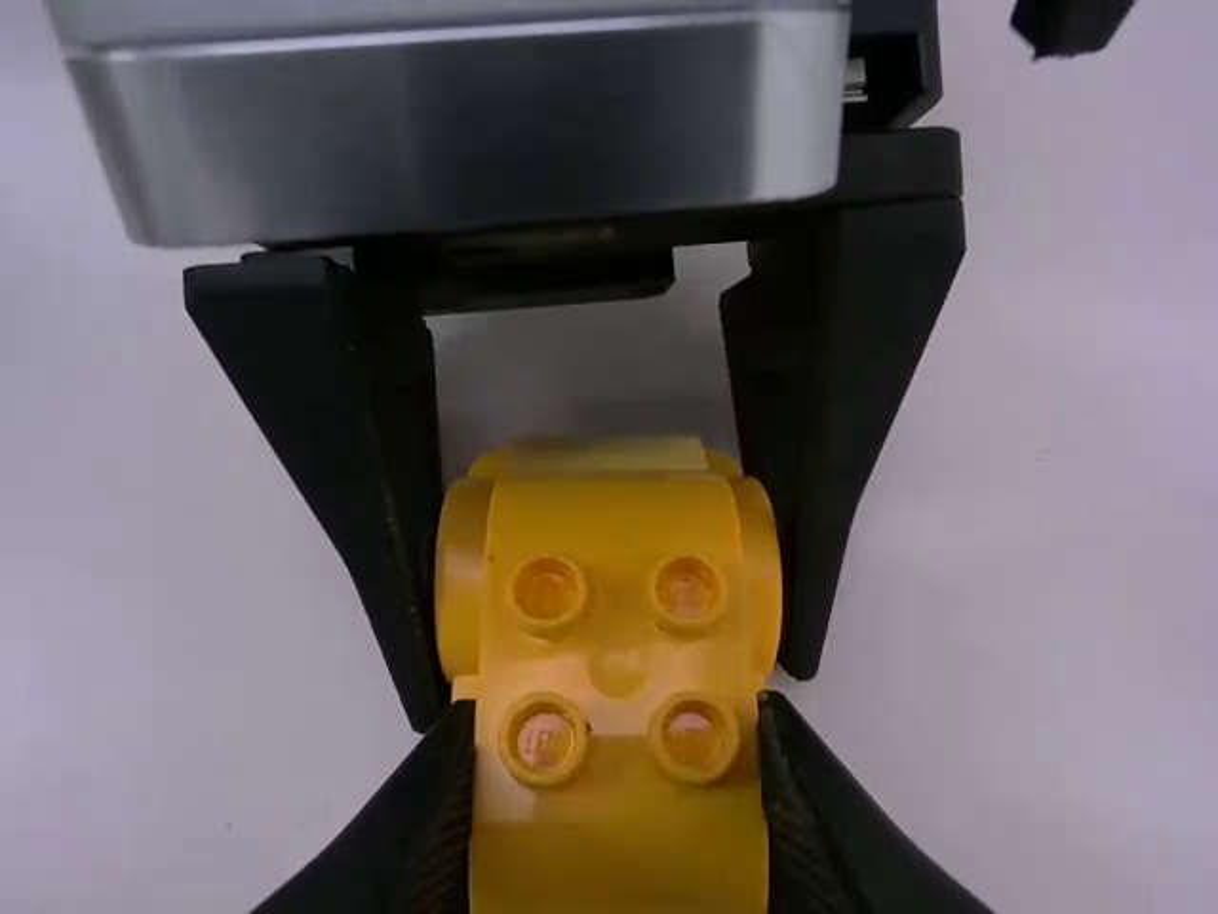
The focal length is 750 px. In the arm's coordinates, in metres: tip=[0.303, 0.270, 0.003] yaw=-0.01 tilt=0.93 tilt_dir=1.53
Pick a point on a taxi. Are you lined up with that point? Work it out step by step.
Taxi: at (617, 657)
Spot straight below the gripper: (616, 739)
Error right in the picture: about 0.000 m
Error up in the picture: about 0.007 m
Picture right, in the arm's axes = (cos(yaw), sin(yaw)) = (cos(-0.01), sin(-0.01)) = (1.000, -0.010)
Picture up, in the arm's axes = (-sin(yaw), cos(yaw)) = (0.010, 1.000)
Move = error right * picture right + error up * picture up = 0.000 * (1.000, -0.010) + 0.007 * (0.010, 1.000) = (0.000, 0.007) m
Target = tip + move = (0.303, 0.270) + (0.000, 0.007) = (0.303, 0.277) m
Length of the move = sqrt(0.000^2 + 0.007^2) = 0.007 m
Lined up (within 0.02 m)? 0.007 < 0.02, so yes
